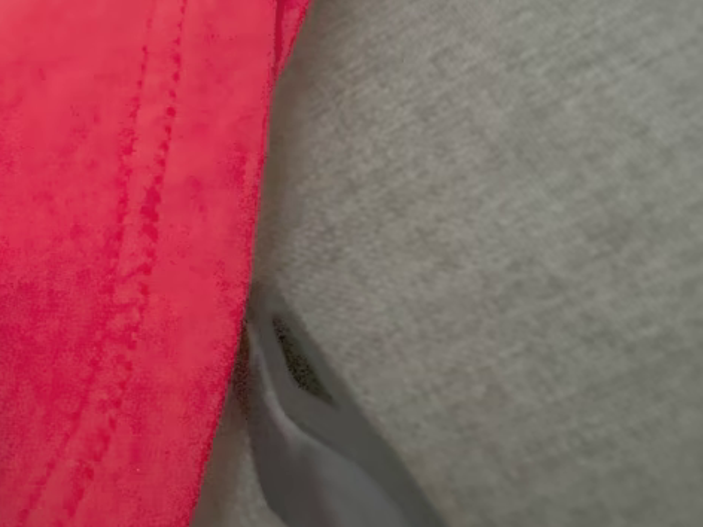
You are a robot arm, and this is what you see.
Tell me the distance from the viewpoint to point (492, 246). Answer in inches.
3.6 in.
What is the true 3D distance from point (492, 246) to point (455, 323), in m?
0.010 m.
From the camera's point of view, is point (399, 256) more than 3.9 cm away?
Yes.
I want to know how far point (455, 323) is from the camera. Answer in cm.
8.8 cm.
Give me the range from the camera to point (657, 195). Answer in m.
0.091 m.
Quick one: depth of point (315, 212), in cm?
9.7 cm.
